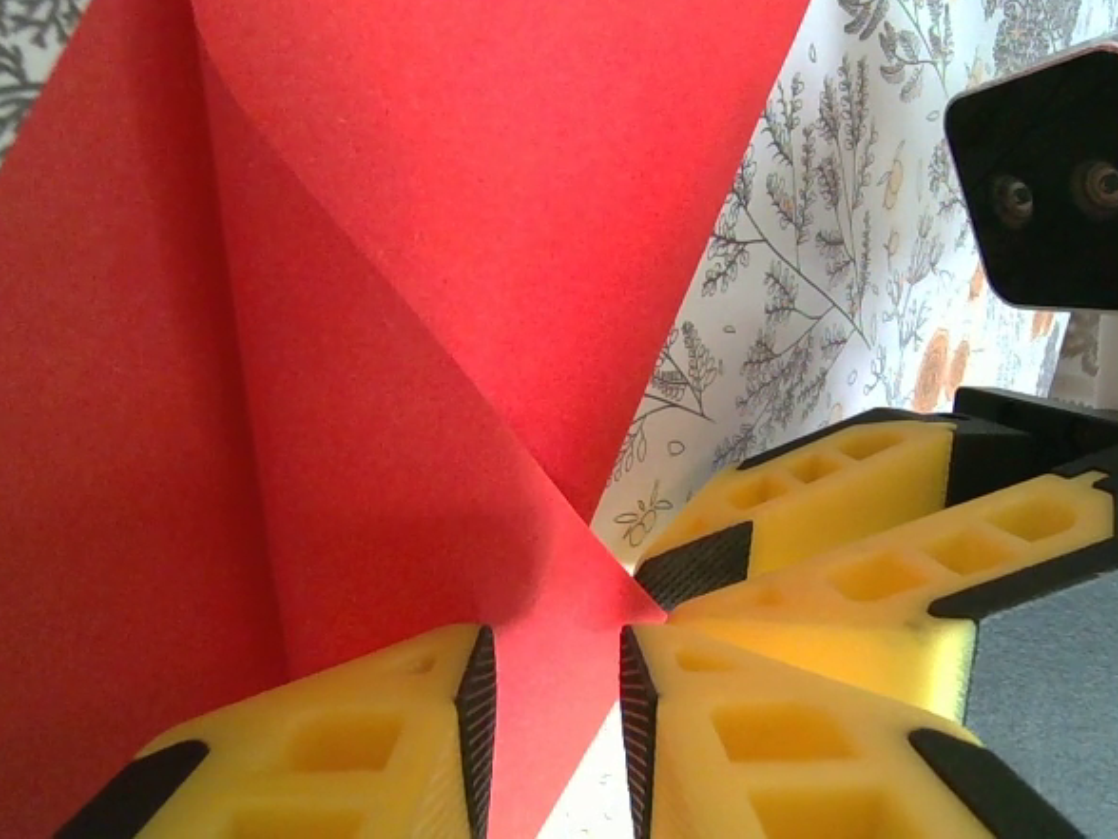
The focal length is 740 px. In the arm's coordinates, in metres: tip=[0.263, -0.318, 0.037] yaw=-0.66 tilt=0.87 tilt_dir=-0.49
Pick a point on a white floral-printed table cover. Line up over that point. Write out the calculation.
White floral-printed table cover: pixel (839, 297)
Spot straight below the gripper: (467, 604)
Gap right in the image: about 0.137 m
Gap up in the image: about 0.020 m
Image right, in the arm's axes = (cos(yaw), sin(yaw)) = (cos(-0.66), sin(-0.66)) = (0.790, -0.613)
Image up, in the arm's axes = (-sin(yaw), cos(yaw)) = (0.613, 0.790)
Move = gap right * image right + gap up * image up = 0.137 * (0.790, -0.613) + 0.020 * (0.613, 0.790) = (0.120, -0.068) m
Target = tip + move = (0.263, -0.318) + (0.120, -0.068) = (0.383, -0.386) m
Length of the move = sqrt(0.120^2 + (-0.068)^2) = 0.138 m
Lined up to begin with (within 0.02 m)? 0.138 >= 0.02, so no
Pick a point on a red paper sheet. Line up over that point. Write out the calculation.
Red paper sheet: pixel (481, 134)
Spot straight below the gripper: (467, 604)
Gap right in the image: about 0.011 m
Gap up in the image: about 0.063 m
Image right, in the arm's axes = (cos(yaw), sin(yaw)) = (cos(-0.66), sin(-0.66)) = (0.790, -0.613)
Image up, in the arm's axes = (-sin(yaw), cos(yaw)) = (0.613, 0.790)
Move = gap right * image right + gap up * image up = 0.011 * (0.790, -0.613) + 0.063 * (0.613, 0.790) = (0.047, 0.043) m
Target = tip + move = (0.263, -0.318) + (0.047, 0.043) = (0.310, -0.275) m
Length of the move = sqrt(0.047^2 + 0.043^2) = 0.064 m
Lined up to begin with (within 0.02 m)? 0.064 >= 0.02, so no
